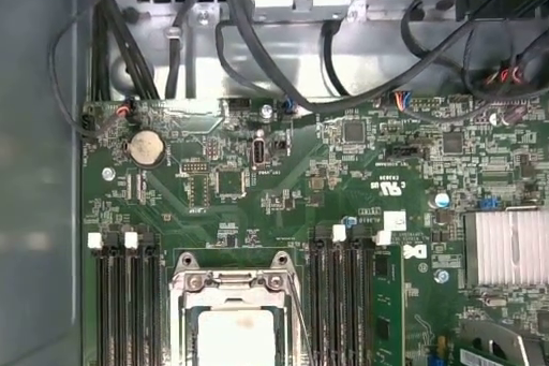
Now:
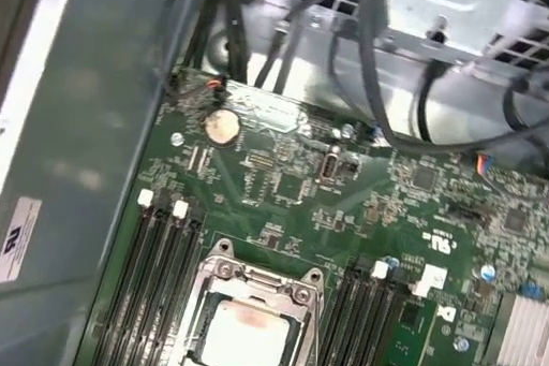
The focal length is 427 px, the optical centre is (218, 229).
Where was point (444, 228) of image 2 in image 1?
[389, 172]
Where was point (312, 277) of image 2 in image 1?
[280, 261]
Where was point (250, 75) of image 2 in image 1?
[159, 89]
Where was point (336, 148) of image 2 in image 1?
[260, 132]
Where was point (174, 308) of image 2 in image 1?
[159, 335]
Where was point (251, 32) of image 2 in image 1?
[147, 48]
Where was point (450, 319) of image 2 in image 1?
[424, 256]
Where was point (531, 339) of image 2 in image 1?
[503, 249]
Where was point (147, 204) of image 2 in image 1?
[99, 245]
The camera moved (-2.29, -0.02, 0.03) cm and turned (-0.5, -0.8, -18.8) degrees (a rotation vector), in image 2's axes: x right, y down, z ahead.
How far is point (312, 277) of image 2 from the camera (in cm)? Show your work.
Same point in image 1: (280, 261)
Lens distortion: small
Without the rotation = (280, 261) rotated by (0.5, 0.8, 18.8) degrees = (273, 277)
Shift in x = 273 - 312 = -39 px
Pixels from centre = 273 - 218 = 55 px
Depth = (focal length × move right - pixels from centre × move ahead) / shift = (427 × (-2.29) - 55 × 0.03) / (-39) = (-977.83 - 1.65) / (-39) = -979.48 / (-39) = 25.1 cm
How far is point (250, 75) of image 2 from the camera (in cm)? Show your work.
Same point in image 1: (159, 89)
Lens distortion: small
Without the rotation = (159, 89) rotated by (0.5, 0.8, 18.8) degrees = (214, 74)
Shift in x = 214 - 250 = -36 px
Pixels from centre = 214 - 218 = -4 px
Depth = (focal length × move right - pixels from centre × move ahead) / shift = (427 × (-2.29) - (-4) × 0.03) / (-36) = (-977.83 - (-0.12)) / (-36) = -977.71 / (-36) = 27.2 cm
